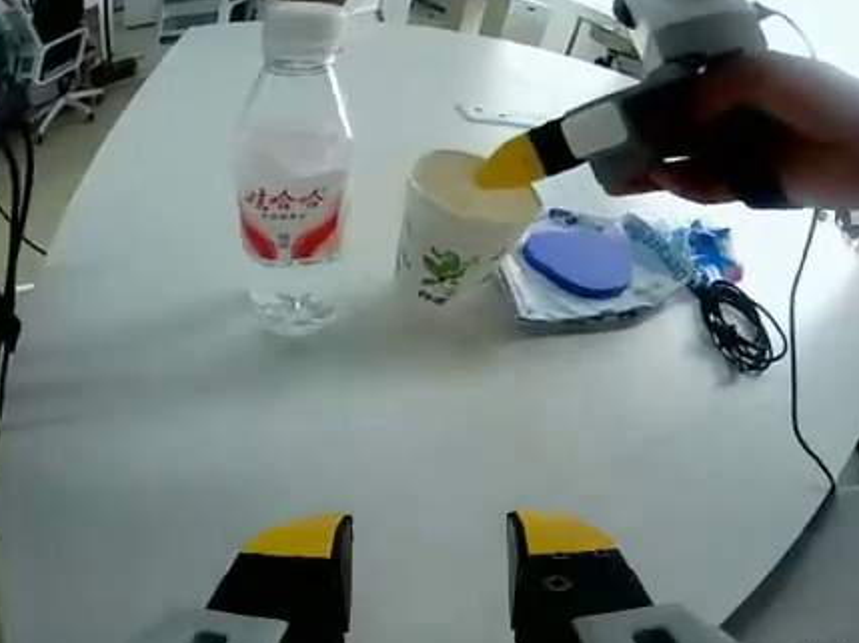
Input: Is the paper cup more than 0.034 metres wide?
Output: Yes.
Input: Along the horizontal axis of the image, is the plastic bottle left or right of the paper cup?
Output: Left.
